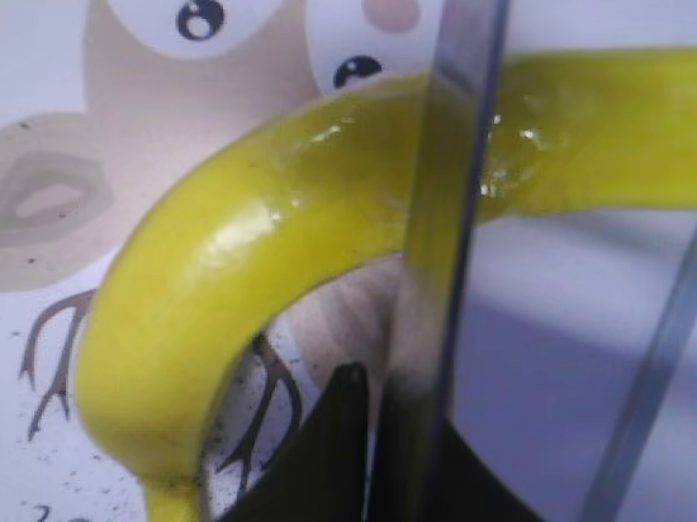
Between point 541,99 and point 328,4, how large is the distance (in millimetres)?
59

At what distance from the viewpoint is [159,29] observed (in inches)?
5.77

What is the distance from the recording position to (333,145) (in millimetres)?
115

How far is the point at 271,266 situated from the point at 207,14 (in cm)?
6.7

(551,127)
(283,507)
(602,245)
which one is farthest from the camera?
(602,245)

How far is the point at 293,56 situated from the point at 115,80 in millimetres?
42

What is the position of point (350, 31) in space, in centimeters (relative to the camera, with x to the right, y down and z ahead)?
(0.0, -5.4, 14.5)

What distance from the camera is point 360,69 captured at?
146mm

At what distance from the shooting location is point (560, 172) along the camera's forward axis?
0.12m

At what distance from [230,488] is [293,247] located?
7.3cm

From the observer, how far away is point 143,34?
0.15 metres

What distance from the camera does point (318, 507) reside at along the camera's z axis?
0.08m

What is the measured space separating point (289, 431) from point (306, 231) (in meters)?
0.04

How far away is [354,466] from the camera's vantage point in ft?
0.31

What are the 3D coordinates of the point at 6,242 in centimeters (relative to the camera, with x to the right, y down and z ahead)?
(-8.2, -0.4, 15.3)

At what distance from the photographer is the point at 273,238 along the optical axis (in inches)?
4.63

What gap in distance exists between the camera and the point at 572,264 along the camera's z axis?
15.0cm

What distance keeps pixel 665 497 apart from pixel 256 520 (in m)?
0.13

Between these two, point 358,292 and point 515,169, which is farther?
point 358,292

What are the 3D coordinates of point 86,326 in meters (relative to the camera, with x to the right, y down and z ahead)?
(-0.052, 0.013, 0.127)

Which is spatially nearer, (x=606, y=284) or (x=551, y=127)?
(x=551, y=127)

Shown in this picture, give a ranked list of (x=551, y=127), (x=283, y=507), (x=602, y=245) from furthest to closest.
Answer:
1. (x=602, y=245)
2. (x=551, y=127)
3. (x=283, y=507)

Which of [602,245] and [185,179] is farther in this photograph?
[602,245]
